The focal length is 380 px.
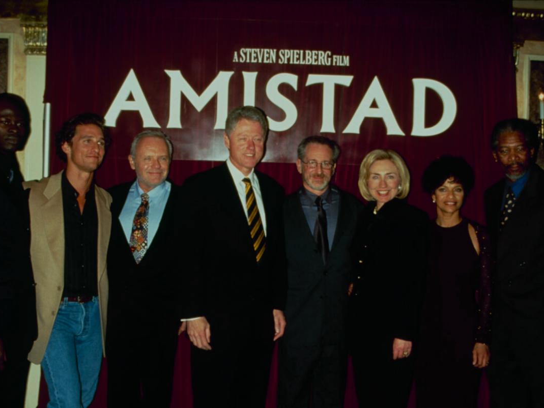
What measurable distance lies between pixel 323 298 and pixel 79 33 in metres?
2.83

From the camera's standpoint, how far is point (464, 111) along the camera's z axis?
3296 mm

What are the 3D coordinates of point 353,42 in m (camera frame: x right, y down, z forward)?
(0.68, -1.34, 3.22)

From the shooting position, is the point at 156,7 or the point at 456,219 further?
the point at 156,7

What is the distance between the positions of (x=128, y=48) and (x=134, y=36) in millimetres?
107

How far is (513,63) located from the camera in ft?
10.8

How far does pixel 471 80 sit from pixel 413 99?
531 mm

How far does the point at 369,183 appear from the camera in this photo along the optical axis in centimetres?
238

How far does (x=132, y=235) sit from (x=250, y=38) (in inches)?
75.5

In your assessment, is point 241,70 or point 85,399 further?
point 241,70

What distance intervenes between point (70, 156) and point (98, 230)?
0.48 metres

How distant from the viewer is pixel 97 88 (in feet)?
10.2

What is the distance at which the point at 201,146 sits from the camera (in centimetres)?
319

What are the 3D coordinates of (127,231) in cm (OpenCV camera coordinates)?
(-85, 16, 225)

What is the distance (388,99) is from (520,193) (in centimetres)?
126

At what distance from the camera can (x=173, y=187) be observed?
2443 millimetres

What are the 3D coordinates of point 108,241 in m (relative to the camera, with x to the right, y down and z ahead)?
(-0.96, 0.22, 2.24)

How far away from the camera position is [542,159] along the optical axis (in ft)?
11.4

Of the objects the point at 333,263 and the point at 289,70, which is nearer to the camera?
the point at 333,263

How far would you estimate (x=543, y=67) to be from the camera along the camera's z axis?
3502 mm

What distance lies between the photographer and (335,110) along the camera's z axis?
3.23 metres
